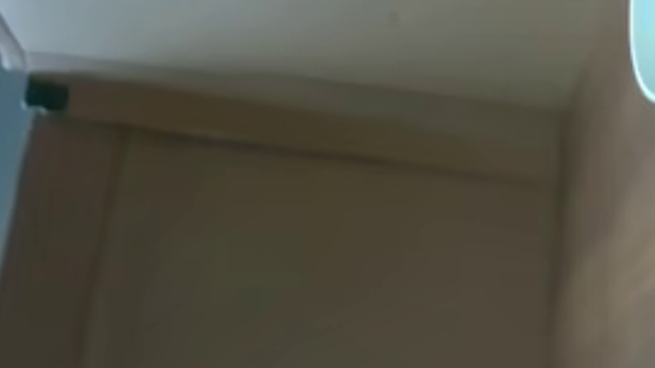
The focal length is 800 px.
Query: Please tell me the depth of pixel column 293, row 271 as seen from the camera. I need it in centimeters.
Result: 107.1 cm
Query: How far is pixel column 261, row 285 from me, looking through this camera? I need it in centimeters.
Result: 107.1 cm
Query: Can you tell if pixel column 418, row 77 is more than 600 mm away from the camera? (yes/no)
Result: yes
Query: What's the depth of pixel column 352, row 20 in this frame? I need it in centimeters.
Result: 100.4 cm
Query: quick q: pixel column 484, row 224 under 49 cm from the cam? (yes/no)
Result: no
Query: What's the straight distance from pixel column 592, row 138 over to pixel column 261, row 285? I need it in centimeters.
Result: 46.8 cm
